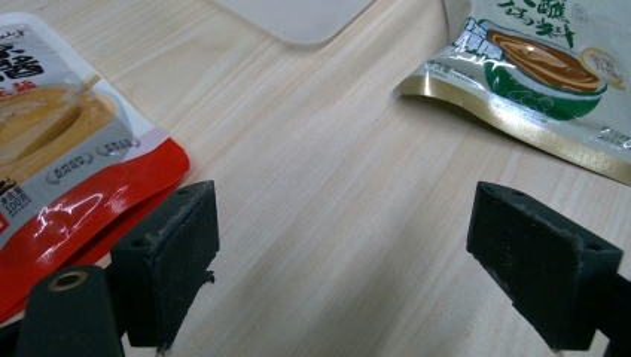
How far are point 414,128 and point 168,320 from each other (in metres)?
0.13

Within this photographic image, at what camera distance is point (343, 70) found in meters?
0.17

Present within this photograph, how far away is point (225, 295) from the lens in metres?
0.12

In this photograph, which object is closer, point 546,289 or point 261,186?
point 546,289

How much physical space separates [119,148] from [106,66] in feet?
0.22

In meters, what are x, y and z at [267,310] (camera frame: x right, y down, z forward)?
(-0.018, 0.048, 0.119)

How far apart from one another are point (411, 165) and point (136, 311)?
0.396 feet

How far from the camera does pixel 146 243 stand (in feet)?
0.21

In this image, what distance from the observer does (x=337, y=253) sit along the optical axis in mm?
129

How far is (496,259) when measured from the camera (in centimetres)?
8.6

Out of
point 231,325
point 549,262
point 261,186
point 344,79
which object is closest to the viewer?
point 549,262

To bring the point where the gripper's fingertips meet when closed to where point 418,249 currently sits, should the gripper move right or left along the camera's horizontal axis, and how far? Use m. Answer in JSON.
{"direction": "right", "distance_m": 0.032}

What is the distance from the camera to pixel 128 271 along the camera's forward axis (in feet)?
0.21

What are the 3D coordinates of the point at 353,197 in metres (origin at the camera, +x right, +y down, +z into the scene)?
(0.016, 0.008, 0.141)

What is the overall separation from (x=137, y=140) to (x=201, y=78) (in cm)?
5.0

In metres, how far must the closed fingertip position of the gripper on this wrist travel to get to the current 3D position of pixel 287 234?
0.03

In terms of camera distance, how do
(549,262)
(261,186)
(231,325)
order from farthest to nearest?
(261,186)
(231,325)
(549,262)

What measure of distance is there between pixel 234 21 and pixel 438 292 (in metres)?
0.18

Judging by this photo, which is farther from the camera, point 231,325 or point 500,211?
point 231,325

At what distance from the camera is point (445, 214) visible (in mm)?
138

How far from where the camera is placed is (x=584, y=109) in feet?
0.50

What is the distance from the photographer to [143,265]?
0.06m

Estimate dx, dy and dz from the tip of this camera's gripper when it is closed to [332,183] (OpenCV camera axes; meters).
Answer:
(-0.002, -0.005, 0.030)

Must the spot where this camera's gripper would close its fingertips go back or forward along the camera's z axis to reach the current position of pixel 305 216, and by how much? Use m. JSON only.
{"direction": "forward", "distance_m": 0.022}

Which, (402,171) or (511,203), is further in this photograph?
(402,171)

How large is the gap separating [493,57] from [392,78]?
48mm

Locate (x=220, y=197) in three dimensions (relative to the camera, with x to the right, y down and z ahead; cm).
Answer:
(-4.1, 0.8, 13.9)
